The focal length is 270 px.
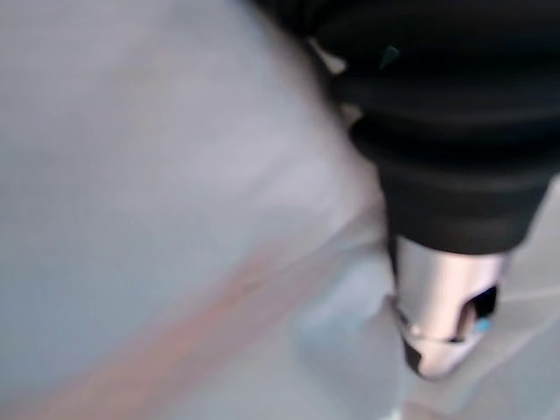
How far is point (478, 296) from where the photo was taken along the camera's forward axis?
92 millimetres

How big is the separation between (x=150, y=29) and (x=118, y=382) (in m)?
0.098

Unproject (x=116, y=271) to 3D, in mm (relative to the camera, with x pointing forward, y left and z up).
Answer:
(81, 50, -14)

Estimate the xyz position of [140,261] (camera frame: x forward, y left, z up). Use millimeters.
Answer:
(84, 45, -11)

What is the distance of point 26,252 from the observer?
6.8 cm

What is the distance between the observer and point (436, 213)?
7.1cm

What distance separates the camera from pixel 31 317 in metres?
0.068

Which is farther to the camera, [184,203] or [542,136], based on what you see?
[184,203]

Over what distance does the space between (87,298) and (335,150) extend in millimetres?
82

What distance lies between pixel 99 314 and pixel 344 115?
0.091 metres

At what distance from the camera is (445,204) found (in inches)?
2.69

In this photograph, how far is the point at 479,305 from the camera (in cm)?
9.2

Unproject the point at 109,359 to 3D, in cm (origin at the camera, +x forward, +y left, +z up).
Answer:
(8.0, 5.1, -3.9)

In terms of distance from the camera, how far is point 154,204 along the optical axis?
0.082 m

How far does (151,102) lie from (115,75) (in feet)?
0.033

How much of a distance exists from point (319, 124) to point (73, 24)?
0.064m

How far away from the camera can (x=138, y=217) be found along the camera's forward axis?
8.2cm

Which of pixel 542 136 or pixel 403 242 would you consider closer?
pixel 542 136

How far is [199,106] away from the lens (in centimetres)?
7.5

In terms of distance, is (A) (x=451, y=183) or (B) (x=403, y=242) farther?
(B) (x=403, y=242)

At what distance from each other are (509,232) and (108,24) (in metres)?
0.110
